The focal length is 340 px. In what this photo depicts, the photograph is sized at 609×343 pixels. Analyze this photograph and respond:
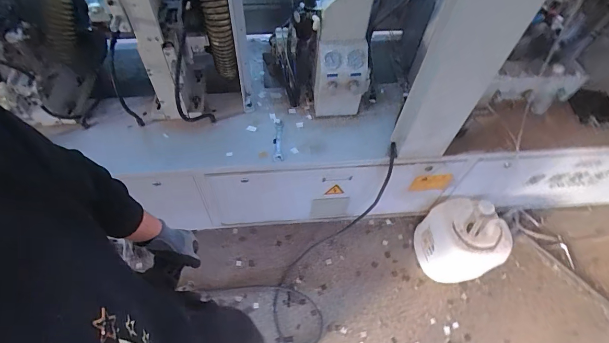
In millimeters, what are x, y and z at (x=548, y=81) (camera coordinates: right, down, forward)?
(862, -316, 1236)

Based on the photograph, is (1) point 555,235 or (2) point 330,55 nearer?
(2) point 330,55

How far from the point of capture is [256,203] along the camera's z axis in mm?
1313

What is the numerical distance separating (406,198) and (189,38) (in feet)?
3.273

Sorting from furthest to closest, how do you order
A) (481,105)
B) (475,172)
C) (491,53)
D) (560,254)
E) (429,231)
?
(560,254) → (429,231) → (475,172) → (481,105) → (491,53)

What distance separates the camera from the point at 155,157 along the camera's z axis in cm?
114.0

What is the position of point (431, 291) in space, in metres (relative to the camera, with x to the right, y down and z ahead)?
(0.562, 0.535, 1.515)

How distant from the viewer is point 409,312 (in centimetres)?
145.9

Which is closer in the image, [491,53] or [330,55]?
[491,53]

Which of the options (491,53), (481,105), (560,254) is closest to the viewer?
(491,53)

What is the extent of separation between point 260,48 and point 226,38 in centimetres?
43.4

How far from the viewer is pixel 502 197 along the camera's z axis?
1.447 m

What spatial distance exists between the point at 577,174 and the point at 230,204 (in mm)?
1369

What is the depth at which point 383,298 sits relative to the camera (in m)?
1.480

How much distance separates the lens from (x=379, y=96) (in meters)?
1.307

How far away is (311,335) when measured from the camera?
139.5 cm

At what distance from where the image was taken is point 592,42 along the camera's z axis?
4.406ft

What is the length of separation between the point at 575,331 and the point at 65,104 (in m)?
2.220

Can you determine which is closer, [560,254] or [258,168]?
[258,168]

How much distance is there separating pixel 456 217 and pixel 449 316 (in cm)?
45.8

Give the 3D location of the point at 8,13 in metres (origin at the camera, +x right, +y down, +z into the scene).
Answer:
(-0.861, -0.459, 0.958)

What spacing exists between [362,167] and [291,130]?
0.280 m

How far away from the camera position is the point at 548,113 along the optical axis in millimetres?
1273
